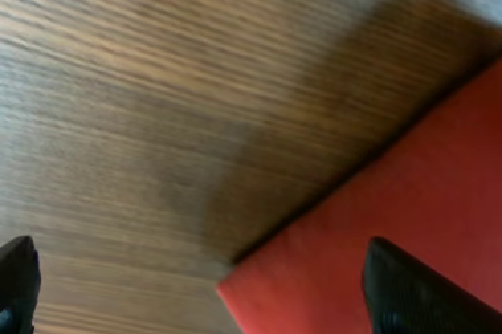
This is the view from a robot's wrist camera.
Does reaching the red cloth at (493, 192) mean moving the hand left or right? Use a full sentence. To reach the red cloth, the hand has to go right.
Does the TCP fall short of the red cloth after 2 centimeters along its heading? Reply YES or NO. YES.
